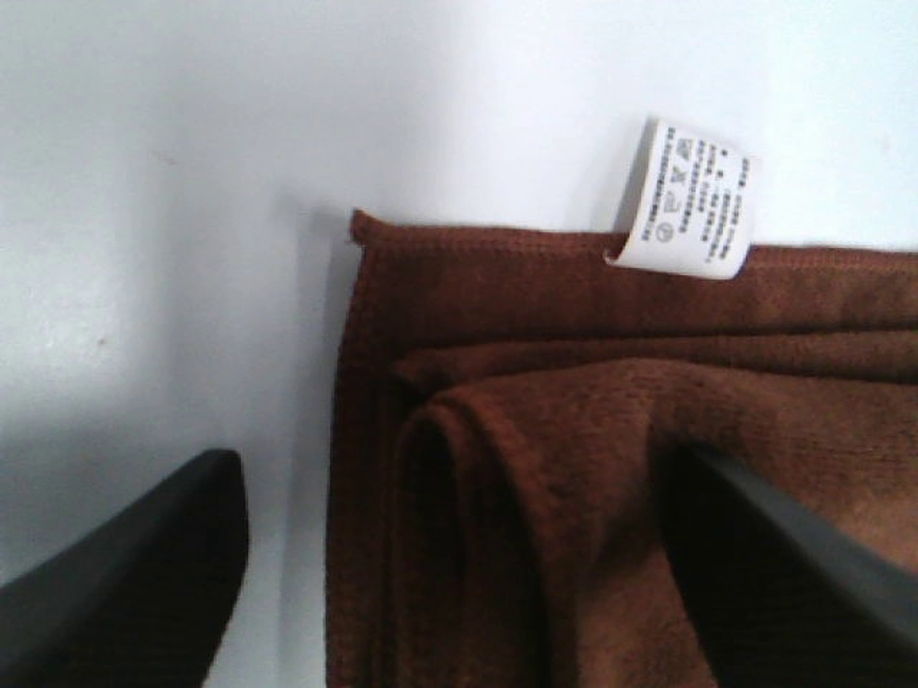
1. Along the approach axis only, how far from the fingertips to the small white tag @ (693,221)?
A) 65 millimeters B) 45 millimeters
B
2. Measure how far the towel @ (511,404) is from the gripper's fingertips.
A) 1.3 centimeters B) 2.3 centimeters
B
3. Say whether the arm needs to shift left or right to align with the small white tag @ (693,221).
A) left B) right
B
